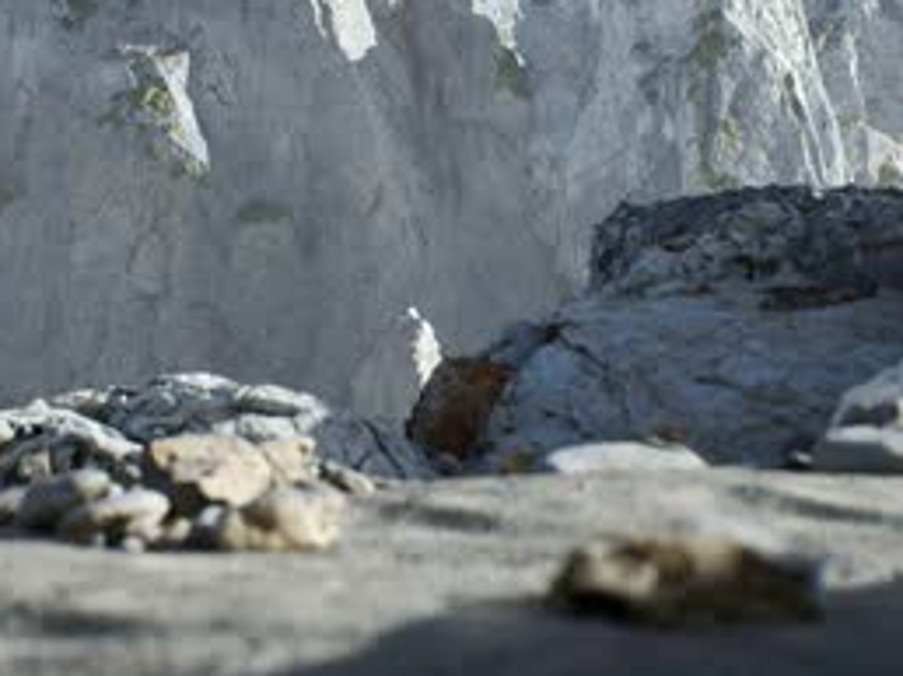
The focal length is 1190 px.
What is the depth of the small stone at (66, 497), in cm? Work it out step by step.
Endpoints: (18, 527), (97, 470)
Actual size ≈ 38.9 cm
Size in the image = √((97 - 18)² + (527 - 470)²) = 97 px
Depth = focal length · actual size / size in the image = 1190 · 38.9 / 97 = 477.2 cm
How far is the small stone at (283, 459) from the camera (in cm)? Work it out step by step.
Endpoints: (256, 449), (314, 449)
Actual size ≈ 28.9 cm
Size in the image = 314 - 256 = 58 px
Depth = focal length · actual size / size in the image = 1190 · 28.9 / 58 = 592.9 cm
